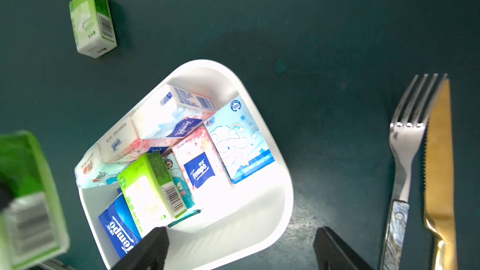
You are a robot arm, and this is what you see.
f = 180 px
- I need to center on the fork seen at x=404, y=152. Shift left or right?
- Right
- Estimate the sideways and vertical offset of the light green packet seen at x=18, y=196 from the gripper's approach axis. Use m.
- Left: 0.114 meters, then up: 0.023 meters
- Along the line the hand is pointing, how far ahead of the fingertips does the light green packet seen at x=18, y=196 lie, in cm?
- Roughly 0.7 centimeters
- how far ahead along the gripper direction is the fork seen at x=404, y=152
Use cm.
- Roughly 8.4 centimeters
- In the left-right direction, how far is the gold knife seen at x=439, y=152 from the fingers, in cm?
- Right: 17.7 centimeters
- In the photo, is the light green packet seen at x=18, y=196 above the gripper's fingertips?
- Yes
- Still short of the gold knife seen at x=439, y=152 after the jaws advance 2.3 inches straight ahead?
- Yes
